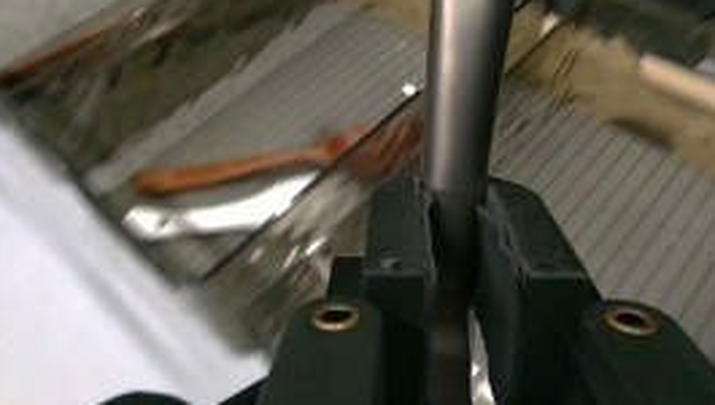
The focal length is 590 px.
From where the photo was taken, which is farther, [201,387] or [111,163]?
[111,163]

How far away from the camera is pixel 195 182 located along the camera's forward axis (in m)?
0.352

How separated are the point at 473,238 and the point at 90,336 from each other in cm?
27.3

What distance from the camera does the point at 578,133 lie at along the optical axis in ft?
1.139

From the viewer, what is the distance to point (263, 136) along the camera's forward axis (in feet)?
1.231

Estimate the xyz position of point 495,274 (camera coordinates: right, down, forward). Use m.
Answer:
(0.020, 0.010, 0.082)

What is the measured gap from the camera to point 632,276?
28.7 cm

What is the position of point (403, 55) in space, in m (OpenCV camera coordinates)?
(0.033, -0.103, 0.406)

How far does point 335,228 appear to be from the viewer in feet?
0.849

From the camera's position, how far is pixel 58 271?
333 mm

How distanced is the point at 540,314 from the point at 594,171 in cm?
28.3

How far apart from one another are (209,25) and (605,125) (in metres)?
0.259

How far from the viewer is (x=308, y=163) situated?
353mm

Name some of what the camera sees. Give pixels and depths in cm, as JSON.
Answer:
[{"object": "long steel utensil", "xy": [476, 20], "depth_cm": 7.8}]

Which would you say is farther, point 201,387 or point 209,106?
point 209,106

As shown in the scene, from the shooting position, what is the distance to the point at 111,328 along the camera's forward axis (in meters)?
0.308

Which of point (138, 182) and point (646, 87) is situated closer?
point (646, 87)
